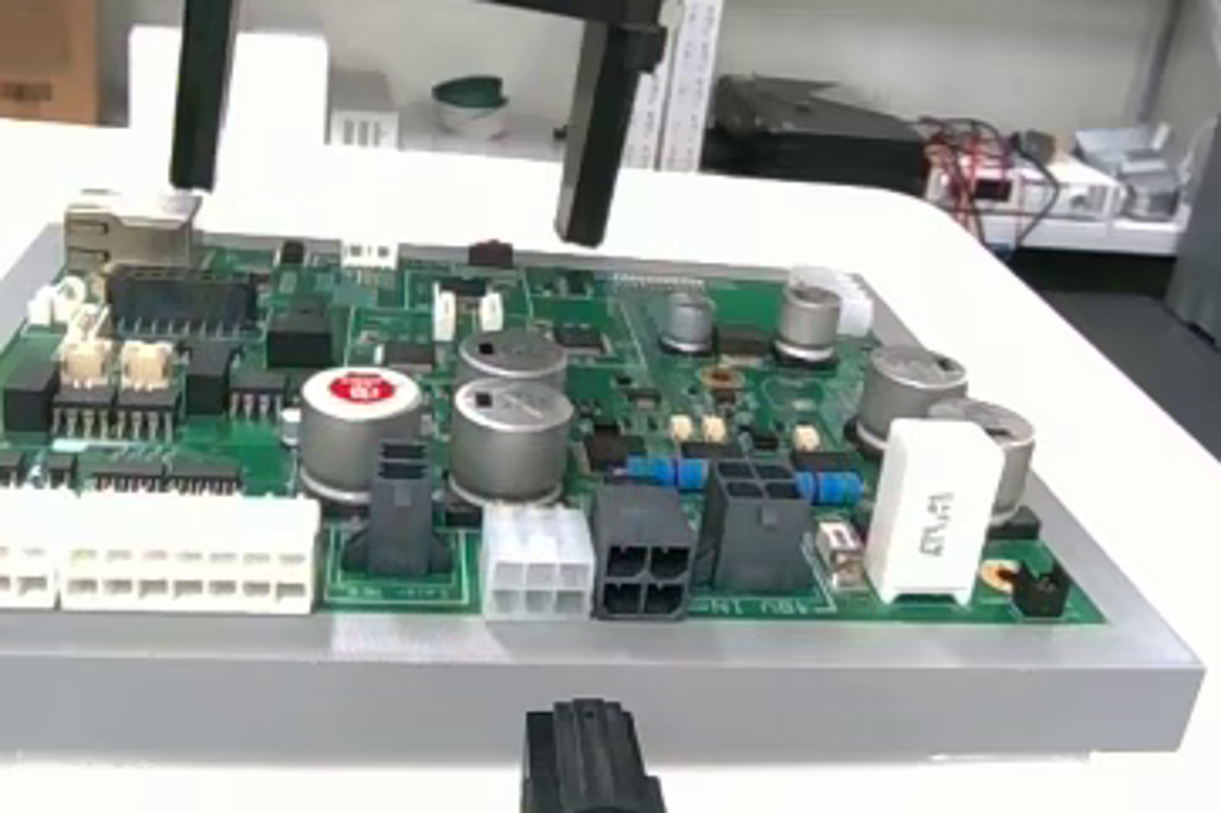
<question>If the white connector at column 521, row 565 were slid to the board at column 622, row 369, which way would it move in the image, down or up?</question>
<answer>Up</answer>
<question>Does the board at column 622, row 369 have to move farther from or closer to the camera to get to the white connector?</question>
<answer>Closer</answer>
<question>Is the 3 centimetres opening of the gripper too small for the white connector?</question>
<answer>No</answer>
